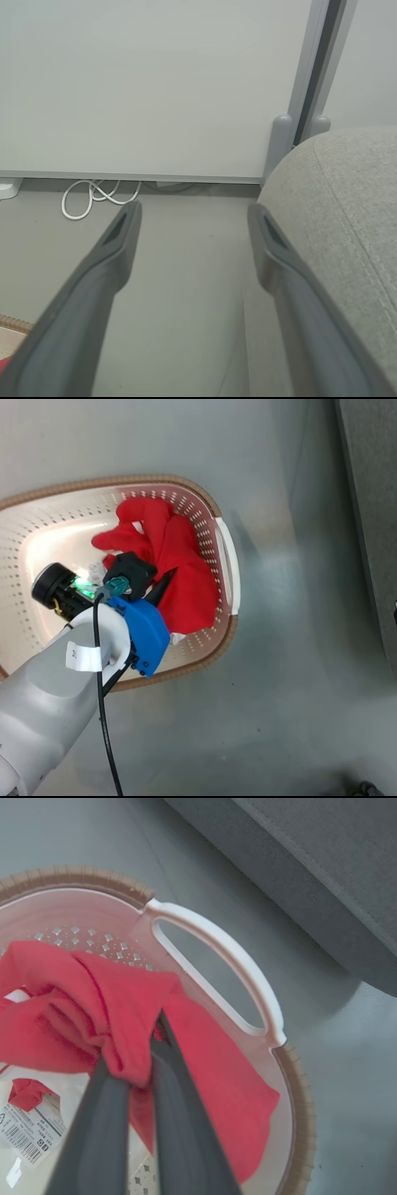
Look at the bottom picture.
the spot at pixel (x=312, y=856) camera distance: 265 millimeters
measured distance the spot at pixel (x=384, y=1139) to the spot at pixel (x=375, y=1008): 182 millimeters
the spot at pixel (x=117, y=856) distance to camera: 351 millimeters
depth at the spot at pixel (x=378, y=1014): 454 millimeters
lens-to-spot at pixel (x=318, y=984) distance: 425 millimeters
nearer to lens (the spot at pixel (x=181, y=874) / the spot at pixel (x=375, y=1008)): the spot at pixel (x=181, y=874)
